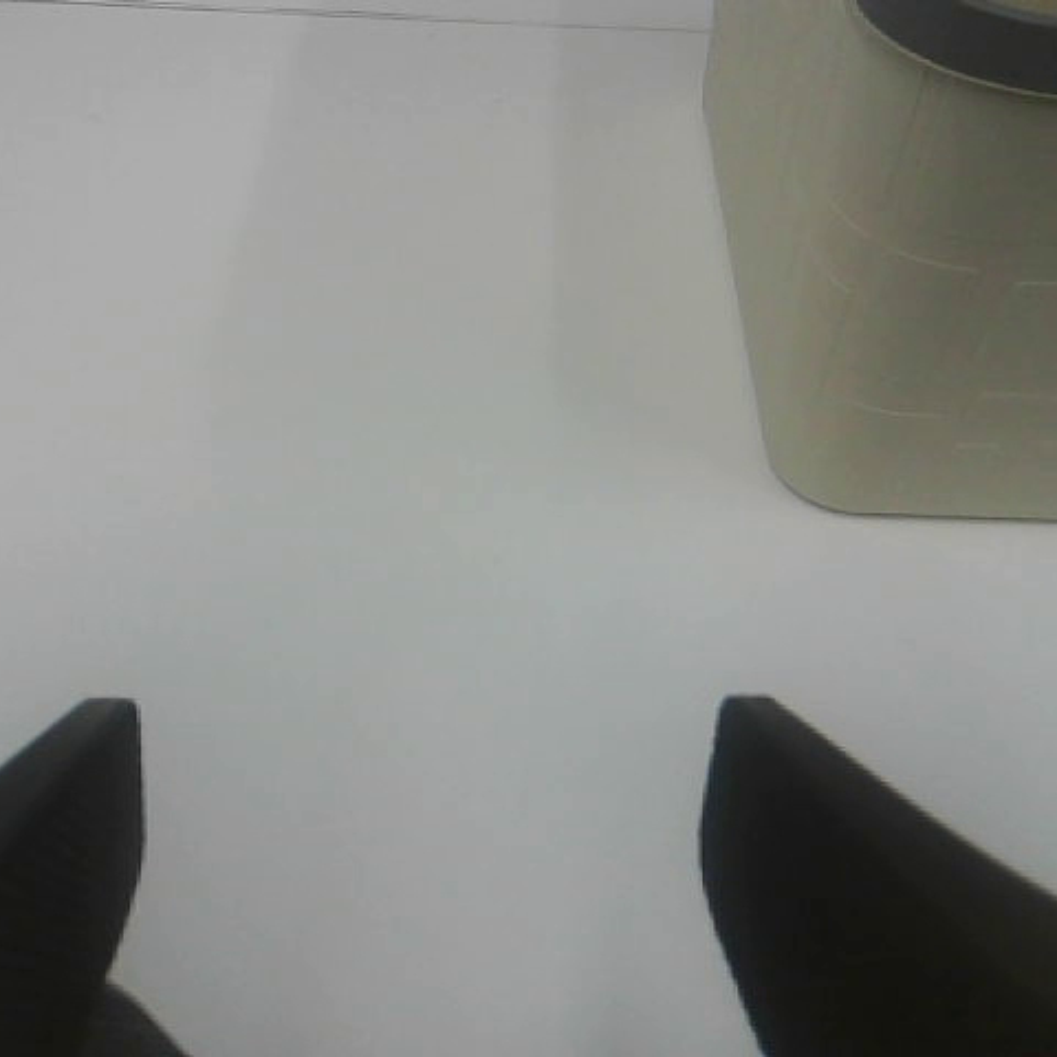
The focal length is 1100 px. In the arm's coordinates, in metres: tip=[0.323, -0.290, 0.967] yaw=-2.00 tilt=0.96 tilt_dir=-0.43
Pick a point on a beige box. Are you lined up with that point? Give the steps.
Beige box: at (928, 289)
Going straight down, the gripper lands: below the image
Offset right in the image ≈ 0.157 m
Offset up in the image ≈ 0.195 m
Image right, in the arm's axes = (cos(yaw), sin(yaw)) = (cos(-2.00), sin(-2.00)) = (-0.416, -0.909)
Image up, in the arm's axes = (-sin(yaw), cos(yaw)) = (0.909, -0.416)
Move = offset right · image right + offset up · image up = 0.157 · (-0.416, -0.909) + 0.195 · (0.909, -0.416) = (0.112, -0.224) m
Goal = tip + move = (0.323, -0.290) + (0.112, -0.224) = (0.435, -0.514) m
Distance to move = √(0.112² + (-0.224)²) = 0.250 m
Lined up (within 0.02 m)? 0.250 ≥ 0.02, so no
